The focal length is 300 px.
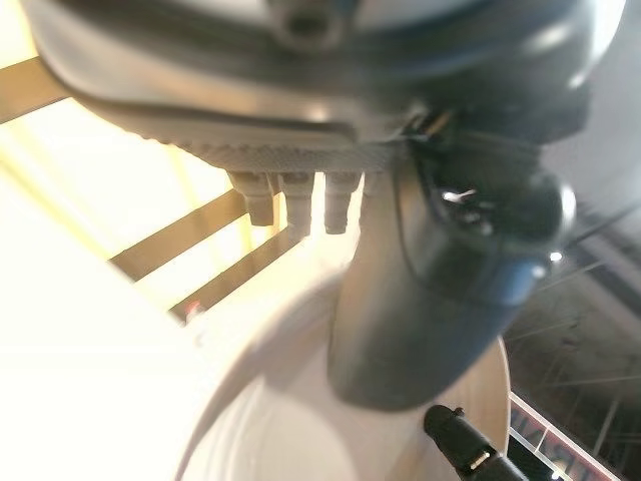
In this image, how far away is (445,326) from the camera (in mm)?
83

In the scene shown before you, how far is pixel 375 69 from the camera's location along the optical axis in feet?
0.146

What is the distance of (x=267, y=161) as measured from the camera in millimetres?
74

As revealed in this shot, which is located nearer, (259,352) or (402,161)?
(402,161)

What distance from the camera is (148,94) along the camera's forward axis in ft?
0.174

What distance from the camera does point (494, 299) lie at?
0.222ft

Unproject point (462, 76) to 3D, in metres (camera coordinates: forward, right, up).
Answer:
(0.045, 0.019, 0.026)

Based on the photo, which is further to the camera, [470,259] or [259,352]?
[259,352]

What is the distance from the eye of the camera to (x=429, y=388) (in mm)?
133

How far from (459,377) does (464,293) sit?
5.3 centimetres

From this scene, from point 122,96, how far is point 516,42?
0.063 metres

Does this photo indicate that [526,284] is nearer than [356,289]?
Yes

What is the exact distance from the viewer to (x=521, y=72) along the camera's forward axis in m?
0.045

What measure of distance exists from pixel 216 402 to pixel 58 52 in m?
0.089

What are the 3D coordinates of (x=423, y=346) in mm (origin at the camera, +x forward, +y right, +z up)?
(97, 28, -29)

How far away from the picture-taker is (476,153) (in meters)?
0.057

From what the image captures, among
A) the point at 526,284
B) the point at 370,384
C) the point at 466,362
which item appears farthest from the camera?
the point at 370,384

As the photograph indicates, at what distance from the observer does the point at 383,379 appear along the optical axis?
125mm

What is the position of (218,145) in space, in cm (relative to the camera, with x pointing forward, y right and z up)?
(6.6, -2.5, 2.3)

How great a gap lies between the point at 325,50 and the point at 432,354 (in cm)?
8.9

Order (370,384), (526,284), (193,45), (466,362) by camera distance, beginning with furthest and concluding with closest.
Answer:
(370,384)
(466,362)
(526,284)
(193,45)

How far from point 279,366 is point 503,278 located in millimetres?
87

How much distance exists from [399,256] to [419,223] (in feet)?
0.037
